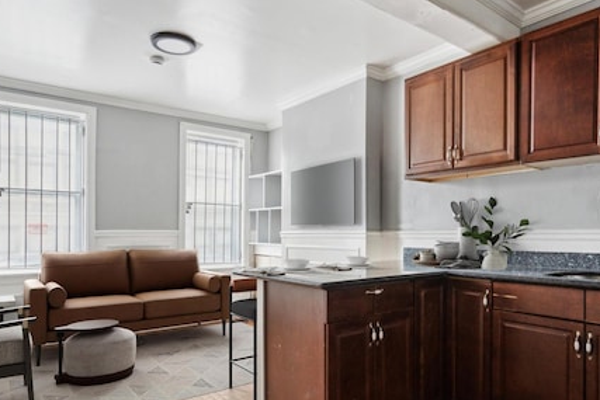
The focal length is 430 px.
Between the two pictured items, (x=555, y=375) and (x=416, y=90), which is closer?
(x=555, y=375)

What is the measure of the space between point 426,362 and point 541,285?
82cm

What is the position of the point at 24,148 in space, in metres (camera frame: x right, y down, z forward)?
(-3.04, -0.56, 5.19)

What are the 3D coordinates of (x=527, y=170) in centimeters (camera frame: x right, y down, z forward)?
(158, -20, 288)

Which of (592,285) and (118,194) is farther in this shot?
(118,194)

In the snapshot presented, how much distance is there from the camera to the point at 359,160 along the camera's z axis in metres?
4.17

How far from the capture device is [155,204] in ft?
19.0

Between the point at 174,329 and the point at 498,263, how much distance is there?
368cm

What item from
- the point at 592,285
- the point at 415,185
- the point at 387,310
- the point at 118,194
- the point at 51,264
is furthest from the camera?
the point at 118,194

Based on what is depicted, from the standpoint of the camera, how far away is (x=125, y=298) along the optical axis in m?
4.47

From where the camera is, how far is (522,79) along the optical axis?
105 inches

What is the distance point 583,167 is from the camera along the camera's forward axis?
8.57 ft

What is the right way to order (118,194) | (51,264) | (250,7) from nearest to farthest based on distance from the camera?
(250,7) → (51,264) → (118,194)

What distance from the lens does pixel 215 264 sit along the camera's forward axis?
629 cm

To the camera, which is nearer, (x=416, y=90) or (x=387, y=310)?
(x=387, y=310)

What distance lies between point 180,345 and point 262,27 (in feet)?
10.1

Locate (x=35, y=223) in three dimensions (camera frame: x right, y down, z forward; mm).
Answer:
(-2962, 290, 5190)

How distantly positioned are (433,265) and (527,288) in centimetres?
88

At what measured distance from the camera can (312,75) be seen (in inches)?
175

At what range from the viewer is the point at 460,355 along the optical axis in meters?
2.50

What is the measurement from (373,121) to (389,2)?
166 centimetres

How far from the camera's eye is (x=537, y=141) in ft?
8.34

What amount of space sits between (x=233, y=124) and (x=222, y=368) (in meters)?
3.76
